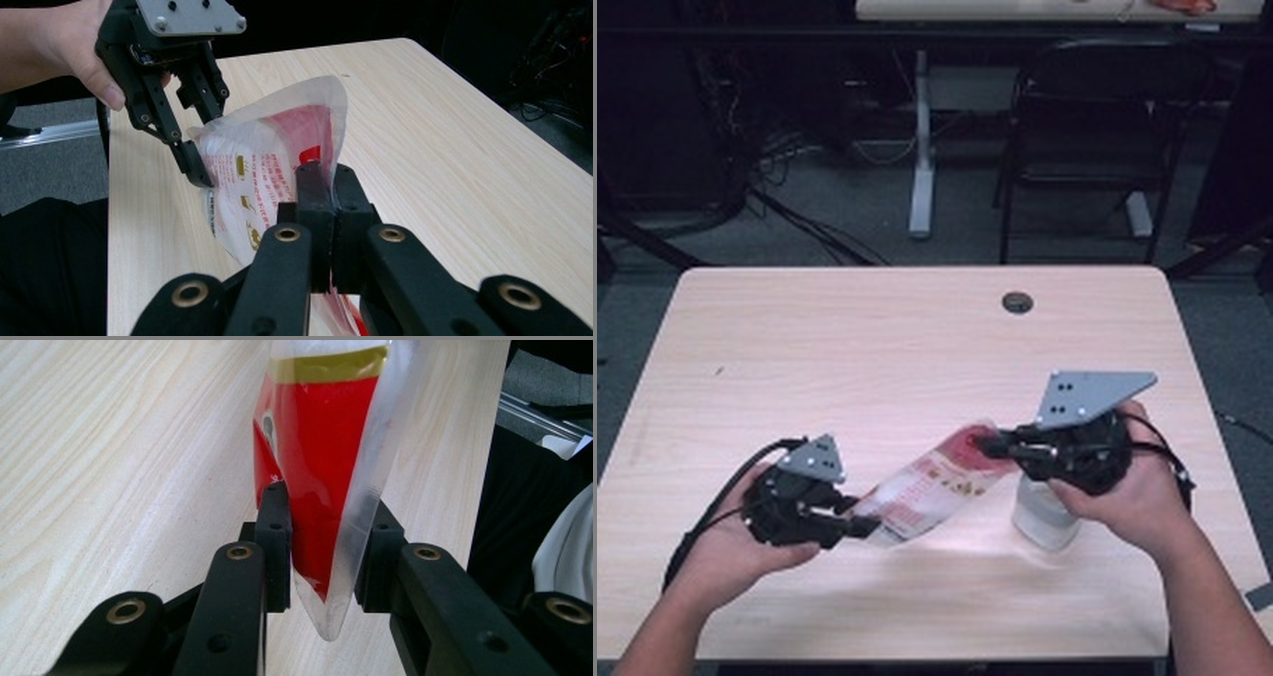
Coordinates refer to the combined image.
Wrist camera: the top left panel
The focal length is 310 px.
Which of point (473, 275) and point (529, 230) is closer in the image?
point (473, 275)

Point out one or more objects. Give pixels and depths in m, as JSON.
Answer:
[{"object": "grey plate", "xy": [190, 16], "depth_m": 0.172}]

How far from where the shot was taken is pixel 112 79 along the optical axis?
213 millimetres

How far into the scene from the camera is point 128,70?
206 millimetres

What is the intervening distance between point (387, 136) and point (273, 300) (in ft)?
1.35

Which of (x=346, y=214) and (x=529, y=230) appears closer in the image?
(x=346, y=214)

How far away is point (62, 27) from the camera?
217mm

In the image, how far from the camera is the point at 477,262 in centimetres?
31.5

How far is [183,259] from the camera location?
0.966ft

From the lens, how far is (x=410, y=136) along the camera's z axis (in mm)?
441

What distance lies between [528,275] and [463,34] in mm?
1397

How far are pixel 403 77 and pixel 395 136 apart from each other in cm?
16.7

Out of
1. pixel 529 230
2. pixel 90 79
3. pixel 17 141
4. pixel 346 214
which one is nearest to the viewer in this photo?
pixel 346 214

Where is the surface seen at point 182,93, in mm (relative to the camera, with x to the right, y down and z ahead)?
(-98, -64, 261)

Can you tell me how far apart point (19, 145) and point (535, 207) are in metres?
1.58

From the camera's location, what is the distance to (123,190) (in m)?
0.34

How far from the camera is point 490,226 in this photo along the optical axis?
0.35 metres

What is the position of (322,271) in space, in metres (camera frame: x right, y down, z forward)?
(0.007, 0.028, 0.083)
